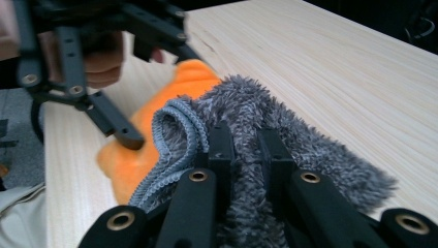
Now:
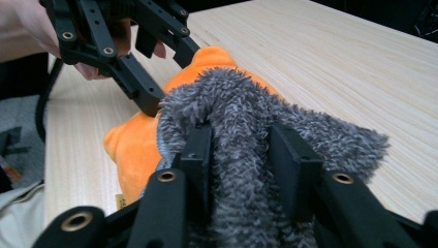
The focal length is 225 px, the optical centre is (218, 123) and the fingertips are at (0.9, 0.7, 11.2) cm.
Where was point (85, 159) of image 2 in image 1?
[86, 163]
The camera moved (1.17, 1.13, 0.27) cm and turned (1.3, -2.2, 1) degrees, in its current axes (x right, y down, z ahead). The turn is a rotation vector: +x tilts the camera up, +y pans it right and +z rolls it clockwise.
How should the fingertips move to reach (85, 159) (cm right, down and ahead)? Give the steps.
Same point in image 1: (86, 163)
Lens distortion: small
Without the rotation = (86, 163) rotated by (-1.3, 2.2, -1) degrees = (98, 170)
Shift in x = 98 - 85 = 13 px
Pixels from centre = 98 - 218 = -120 px
Depth = (focal length · move right - pixels from centre · move ahead) / shift = (225 · 1.17 - (-120) · 0.27) / 13 = (263.25 - (-32.4)) / 13 = 295.65 / 13 = 22.7 cm
Right of the camera ≈ -13.6 cm
Down from the camera ≈ 3.6 cm
Offset = (right, down, depth) - fingertips = (-13.6, 3.6, 22.7) - (0.9, 0.7, 11.2) = (-14.5, 2.9, 11.5) cm
Is that point where the fingertips would close? no
